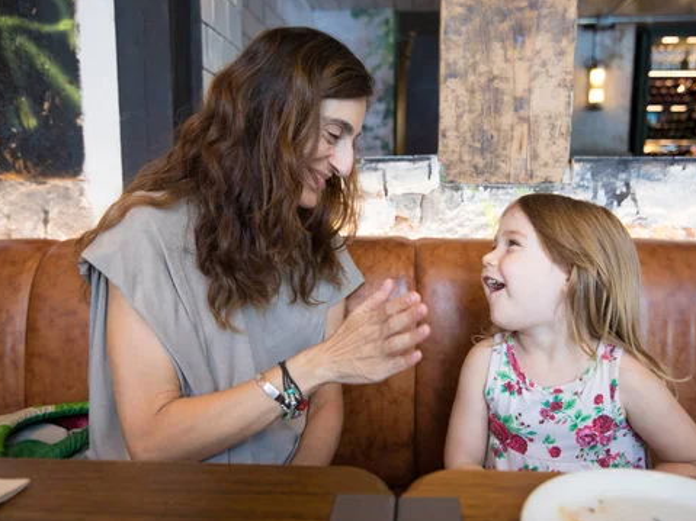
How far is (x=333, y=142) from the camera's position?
3.79 ft

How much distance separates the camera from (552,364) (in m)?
1.24

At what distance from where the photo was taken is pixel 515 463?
4.03ft

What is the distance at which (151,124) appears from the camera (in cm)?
206

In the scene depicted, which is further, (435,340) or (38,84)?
(38,84)

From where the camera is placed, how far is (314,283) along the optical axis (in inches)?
51.6

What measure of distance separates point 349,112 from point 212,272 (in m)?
0.43

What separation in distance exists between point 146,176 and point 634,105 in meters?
8.03

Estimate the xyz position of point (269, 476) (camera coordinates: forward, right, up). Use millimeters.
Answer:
(654, -92, -257)

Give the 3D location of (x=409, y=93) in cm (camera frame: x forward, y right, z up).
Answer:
(855, 98, 267)

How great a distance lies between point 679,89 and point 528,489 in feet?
27.6

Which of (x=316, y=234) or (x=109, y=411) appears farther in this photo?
(x=316, y=234)

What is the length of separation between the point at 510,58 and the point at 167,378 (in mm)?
1457

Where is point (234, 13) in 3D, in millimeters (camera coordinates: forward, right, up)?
(2593, -536, 1175)

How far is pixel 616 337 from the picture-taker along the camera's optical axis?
122 cm

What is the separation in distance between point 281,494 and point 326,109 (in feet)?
2.45

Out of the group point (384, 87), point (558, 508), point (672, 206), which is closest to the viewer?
point (558, 508)

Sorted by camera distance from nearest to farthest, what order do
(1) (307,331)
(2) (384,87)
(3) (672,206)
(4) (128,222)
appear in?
(4) (128,222)
(1) (307,331)
(3) (672,206)
(2) (384,87)

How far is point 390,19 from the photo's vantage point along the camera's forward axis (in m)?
7.15

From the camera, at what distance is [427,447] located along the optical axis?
1550mm

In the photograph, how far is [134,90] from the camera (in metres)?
2.05

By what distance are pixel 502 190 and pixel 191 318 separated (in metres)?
1.18

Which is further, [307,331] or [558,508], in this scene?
[307,331]
